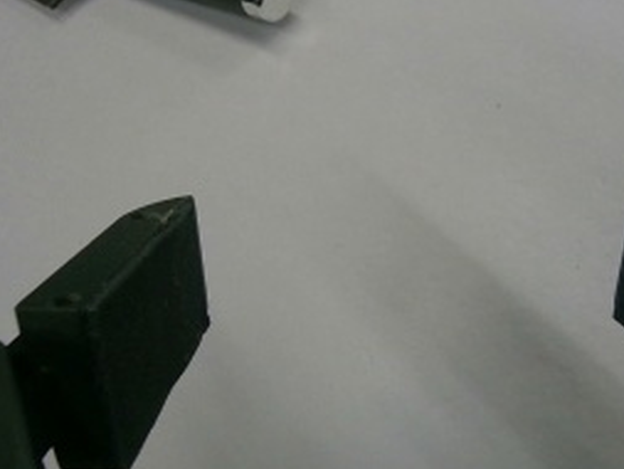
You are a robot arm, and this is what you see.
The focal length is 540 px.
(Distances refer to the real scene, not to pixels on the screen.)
<question>Tell me the distance between the point at x=351, y=85 and the point at x=440, y=354.</question>
<answer>The estimated distance from the point at x=440, y=354 to the point at x=351, y=85 is 98 mm.</answer>
<question>nearer the camera? the point at x=521, y=11 or the point at x=178, y=127</question>
<answer>In the depth comparison of the point at x=521, y=11 and the point at x=178, y=127, the closer one is the point at x=521, y=11.</answer>
<question>Distance, the point at x=593, y=467 to the point at x=201, y=92?</question>
<answer>Taking depth into account, the point at x=593, y=467 and the point at x=201, y=92 are 176 mm apart.</answer>
